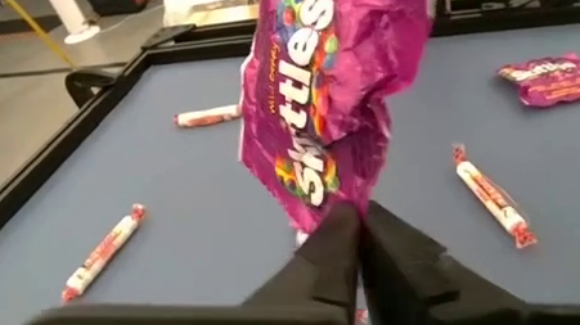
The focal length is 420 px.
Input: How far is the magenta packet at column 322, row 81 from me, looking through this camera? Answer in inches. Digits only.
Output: 3.8
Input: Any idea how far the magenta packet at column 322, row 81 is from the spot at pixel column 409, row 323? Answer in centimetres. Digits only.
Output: 5.5
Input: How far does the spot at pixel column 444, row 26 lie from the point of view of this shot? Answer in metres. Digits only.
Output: 0.450
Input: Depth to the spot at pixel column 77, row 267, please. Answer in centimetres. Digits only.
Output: 32.7
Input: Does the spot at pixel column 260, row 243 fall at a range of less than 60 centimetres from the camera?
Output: yes
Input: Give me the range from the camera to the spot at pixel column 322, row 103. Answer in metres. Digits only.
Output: 0.099
